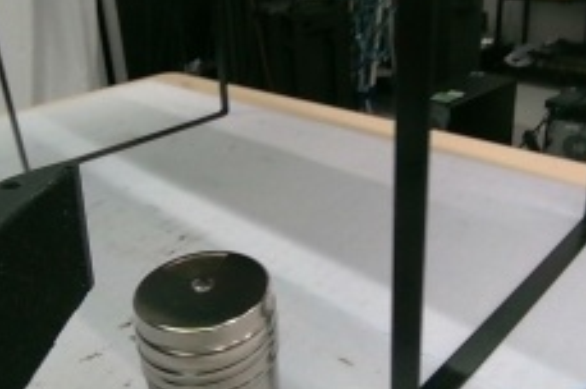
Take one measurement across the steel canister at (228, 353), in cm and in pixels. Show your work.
Actual size ~ 3.8 cm
Edges: (140, 360), (276, 350)
Size in the image = sqrt((276 - 140)**2 + (360 - 350)**2) = 136 px
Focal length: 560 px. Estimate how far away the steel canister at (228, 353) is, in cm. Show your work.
Distance from the camera = focal length * actual size / size in the image = 560 * 3.8 / 136 = 15.6 cm
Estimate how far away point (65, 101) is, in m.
0.66
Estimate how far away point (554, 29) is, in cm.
315.4
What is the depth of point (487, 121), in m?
1.79
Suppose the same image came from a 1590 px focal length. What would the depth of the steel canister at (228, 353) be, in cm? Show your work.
Distance from the camera = focal length * actual size / size in the image = 1590 * 3.8 / 136 = 44.4 cm
